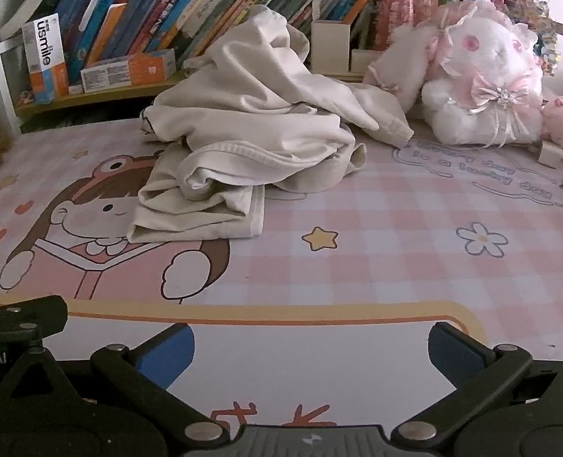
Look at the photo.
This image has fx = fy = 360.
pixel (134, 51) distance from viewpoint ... 50 cm
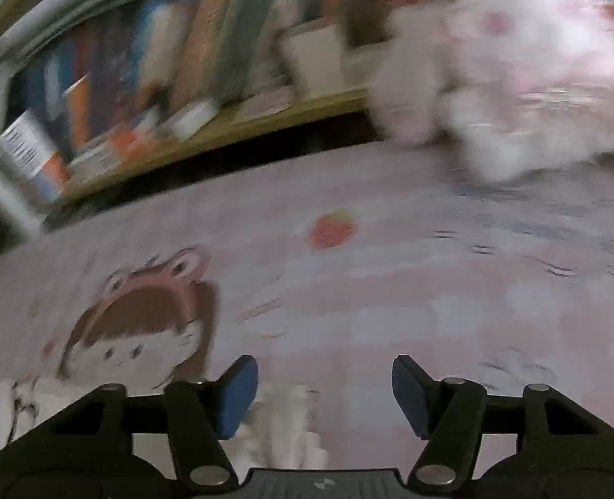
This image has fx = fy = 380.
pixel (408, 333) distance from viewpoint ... 22 cm
